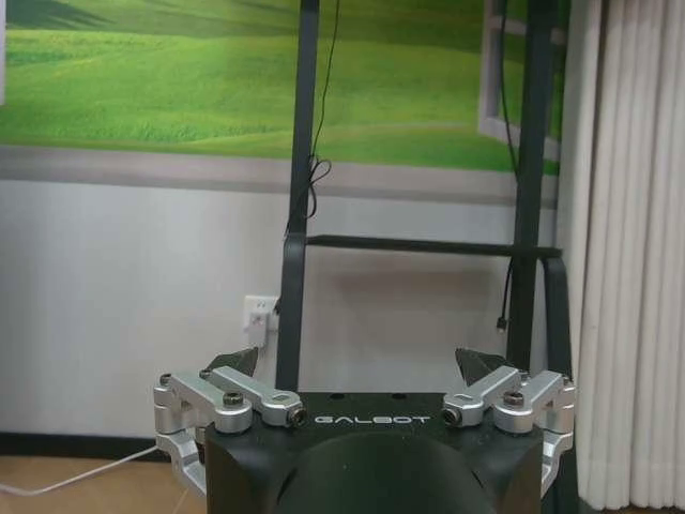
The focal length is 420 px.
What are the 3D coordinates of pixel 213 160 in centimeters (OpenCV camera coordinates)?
(-30.7, -24.9, 103.4)

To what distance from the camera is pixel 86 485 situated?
3.075 feet

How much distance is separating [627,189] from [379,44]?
669 mm

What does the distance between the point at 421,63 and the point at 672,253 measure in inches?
28.57

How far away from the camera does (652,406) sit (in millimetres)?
927

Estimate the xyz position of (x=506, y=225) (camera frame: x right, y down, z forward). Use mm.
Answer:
(430, -90, 1062)

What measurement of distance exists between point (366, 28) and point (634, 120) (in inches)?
25.68

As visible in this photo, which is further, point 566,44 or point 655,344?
point 566,44

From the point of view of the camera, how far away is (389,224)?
1.054m

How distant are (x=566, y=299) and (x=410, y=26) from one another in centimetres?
74.6

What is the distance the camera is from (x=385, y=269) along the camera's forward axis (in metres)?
1.056

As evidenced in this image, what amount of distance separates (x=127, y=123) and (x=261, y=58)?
36.7 centimetres

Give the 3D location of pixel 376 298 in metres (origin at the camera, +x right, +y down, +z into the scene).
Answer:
(0.097, 0.095, 1.058)

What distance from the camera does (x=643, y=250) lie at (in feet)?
3.035

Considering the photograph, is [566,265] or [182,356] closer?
[566,265]

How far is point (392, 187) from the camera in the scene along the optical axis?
3.444ft

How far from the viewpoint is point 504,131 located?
105.4cm

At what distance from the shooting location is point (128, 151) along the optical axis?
1027 millimetres

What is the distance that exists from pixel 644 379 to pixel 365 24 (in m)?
1.059

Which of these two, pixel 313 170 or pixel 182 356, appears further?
pixel 182 356

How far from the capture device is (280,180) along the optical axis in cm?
104.1
